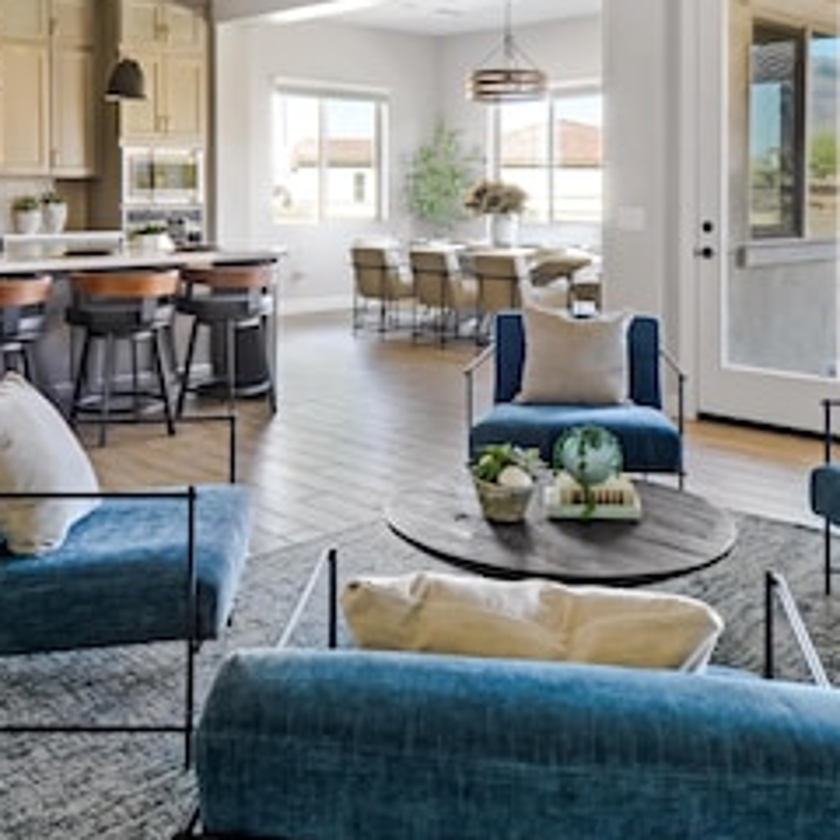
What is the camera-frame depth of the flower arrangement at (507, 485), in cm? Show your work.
Edges: (504, 444), (504, 526)
Actual size across the line of sight ~ 20.3 cm
Apparent size = 526 - 444 = 82 px
Focal length ~ 1090 px
Distance = focal length * actual size / apparent size = 1090 * 20.3 / 82 = 269.8 cm
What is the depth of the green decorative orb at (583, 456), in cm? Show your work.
Edges: (552, 456), (623, 456)
Actual size across the line of sight ~ 17.9 cm
Apparent size = 623 - 552 = 71 px
Distance = focal length * actual size / apparent size = 1090 * 17.9 / 71 = 274.8 cm
